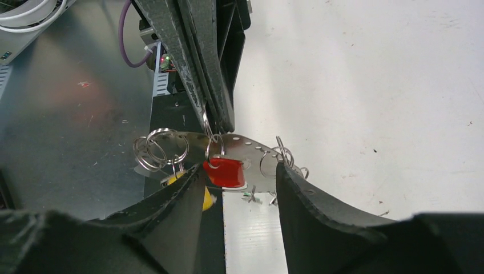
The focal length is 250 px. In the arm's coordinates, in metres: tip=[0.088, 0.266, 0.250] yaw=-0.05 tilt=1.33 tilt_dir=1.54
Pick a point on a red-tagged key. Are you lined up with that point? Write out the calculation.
Red-tagged key: at (226, 176)
Where the gripper would land if it went straight down: (240, 168)
Offset right in the picture ≈ -0.007 m
Offset up in the picture ≈ -0.008 m
Picture right, in the arm's axes = (cos(yaw), sin(yaw)) = (cos(-0.05), sin(-0.05)) = (0.999, -0.050)
Picture up, in the arm's axes = (-sin(yaw), cos(yaw)) = (0.050, 0.999)
Move = offset right × picture right + offset up × picture up = -0.007 × (0.999, -0.050) + (-0.008) × (0.050, 0.999) = (-0.007, -0.008) m
New position = tip + move = (0.088, 0.266) + (-0.007, -0.008) = (0.081, 0.258) m
Distance to move = √((-0.007)² + (-0.008)²) = 0.011 m
Lined up (within 0.02 m)? 0.011 < 0.02, so yes
